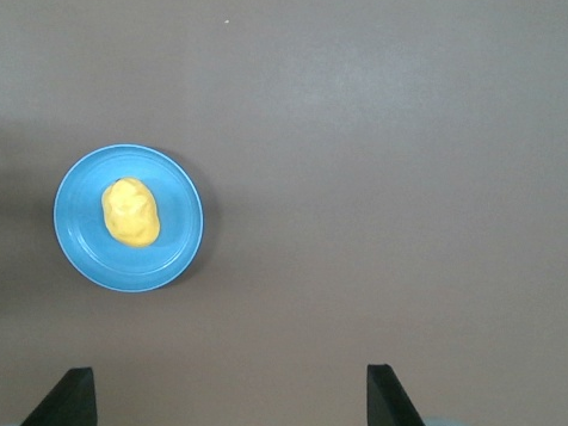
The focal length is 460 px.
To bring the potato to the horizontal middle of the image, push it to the right.
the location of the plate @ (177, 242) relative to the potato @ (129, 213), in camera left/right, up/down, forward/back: 5.0 cm right, 4.1 cm down and 4.8 cm forward
